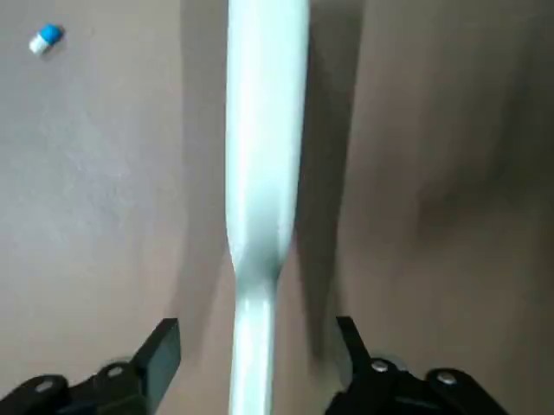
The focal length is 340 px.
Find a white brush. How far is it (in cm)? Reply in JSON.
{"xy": [268, 29], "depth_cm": 14.6}
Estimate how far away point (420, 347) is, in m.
0.262
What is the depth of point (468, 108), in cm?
21.6
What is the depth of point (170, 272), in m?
0.249
